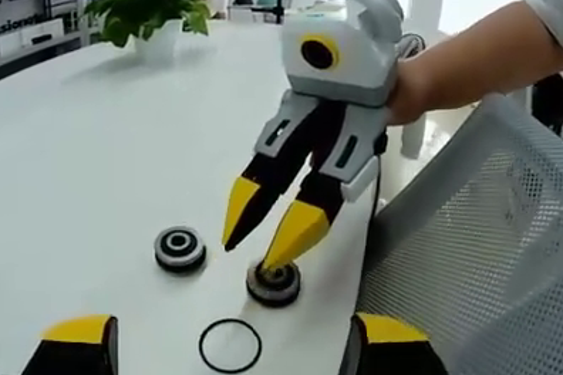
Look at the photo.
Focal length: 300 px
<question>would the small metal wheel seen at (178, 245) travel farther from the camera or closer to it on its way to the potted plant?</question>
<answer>farther</answer>
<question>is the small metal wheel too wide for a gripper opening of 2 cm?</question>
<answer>yes</answer>
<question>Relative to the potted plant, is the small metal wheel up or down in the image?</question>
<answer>down</answer>
